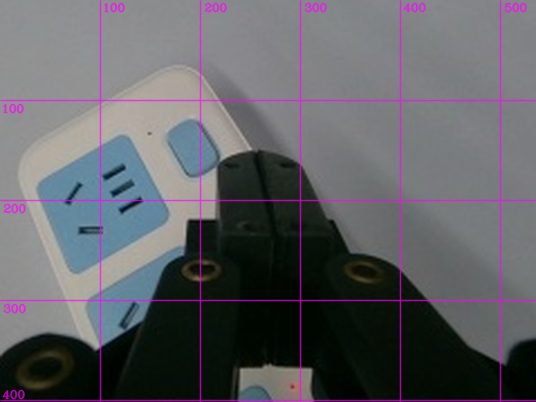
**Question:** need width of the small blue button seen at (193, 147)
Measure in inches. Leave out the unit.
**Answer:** 0.5

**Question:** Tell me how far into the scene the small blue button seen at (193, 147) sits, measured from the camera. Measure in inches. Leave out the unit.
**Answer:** 5.9

